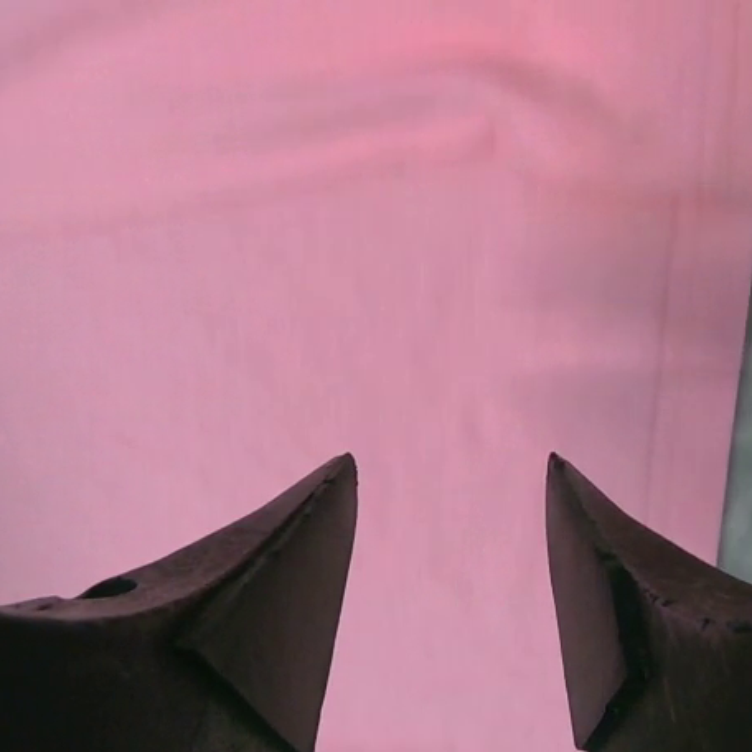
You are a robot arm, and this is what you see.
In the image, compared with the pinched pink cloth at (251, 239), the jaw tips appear lower.
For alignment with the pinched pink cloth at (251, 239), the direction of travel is left.
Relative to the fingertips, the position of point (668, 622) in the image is lower.
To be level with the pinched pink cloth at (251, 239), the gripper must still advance 4.1 inches.
